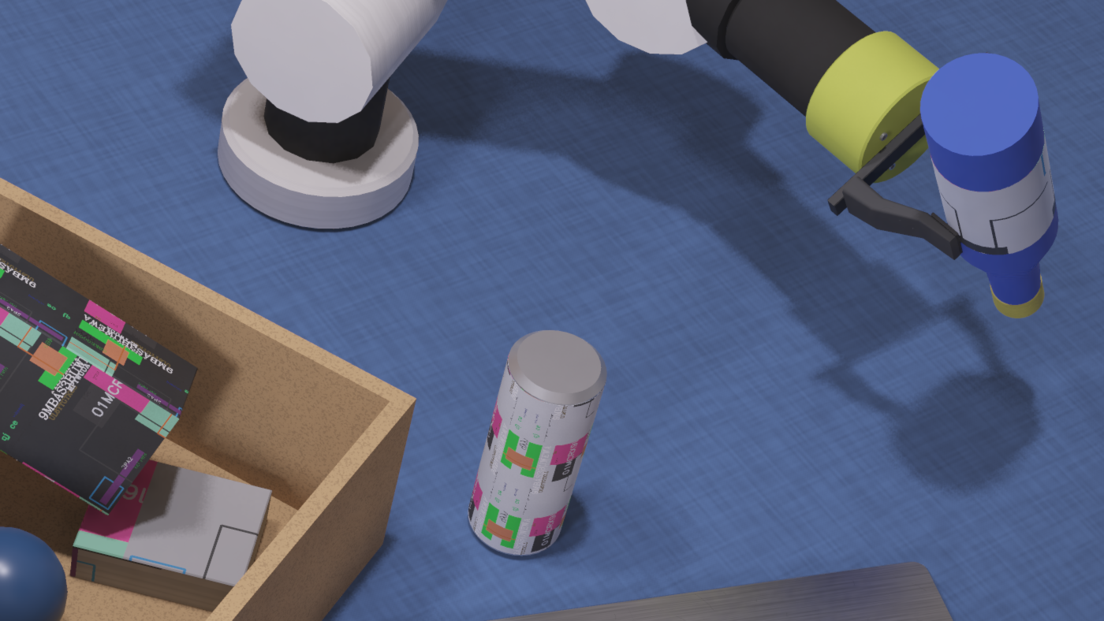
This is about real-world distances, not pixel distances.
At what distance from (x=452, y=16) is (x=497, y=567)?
47.1 cm

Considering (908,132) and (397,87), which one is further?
(397,87)

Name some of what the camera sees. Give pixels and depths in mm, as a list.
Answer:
- can [536,441]: 1407 mm

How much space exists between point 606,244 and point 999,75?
366mm

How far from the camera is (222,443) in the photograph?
1.46 meters

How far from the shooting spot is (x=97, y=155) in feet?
5.37

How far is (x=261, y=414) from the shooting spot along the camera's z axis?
143.4cm

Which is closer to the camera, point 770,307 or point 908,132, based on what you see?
point 908,132

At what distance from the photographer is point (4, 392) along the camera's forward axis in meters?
1.35

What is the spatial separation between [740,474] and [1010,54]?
0.48m

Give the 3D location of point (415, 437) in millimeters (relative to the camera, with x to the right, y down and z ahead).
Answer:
(-78, 73, 1526)

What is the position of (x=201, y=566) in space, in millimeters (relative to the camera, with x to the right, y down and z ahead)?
(-183, 134, 1395)

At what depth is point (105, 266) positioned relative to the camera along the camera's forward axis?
1423mm

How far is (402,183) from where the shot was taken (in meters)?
1.64

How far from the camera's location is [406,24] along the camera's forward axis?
1.56m

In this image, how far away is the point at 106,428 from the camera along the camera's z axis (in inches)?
53.58

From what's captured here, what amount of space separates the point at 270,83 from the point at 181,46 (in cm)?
17.3
